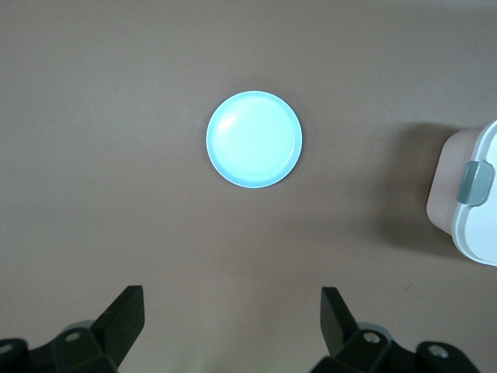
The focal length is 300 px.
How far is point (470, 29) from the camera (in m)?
0.55
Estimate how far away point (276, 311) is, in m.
0.66
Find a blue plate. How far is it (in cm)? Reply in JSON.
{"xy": [254, 131], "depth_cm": 59.0}
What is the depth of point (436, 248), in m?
0.61
